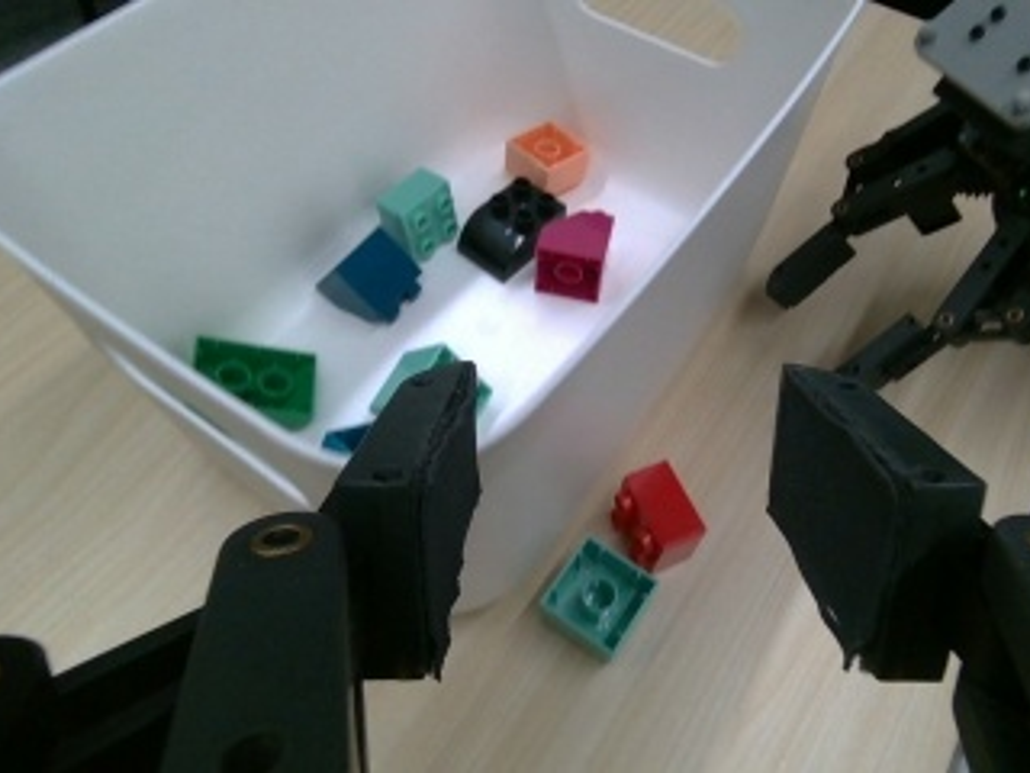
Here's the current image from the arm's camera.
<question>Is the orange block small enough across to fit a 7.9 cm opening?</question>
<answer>Yes</answer>
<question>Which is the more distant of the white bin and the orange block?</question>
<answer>The orange block</answer>
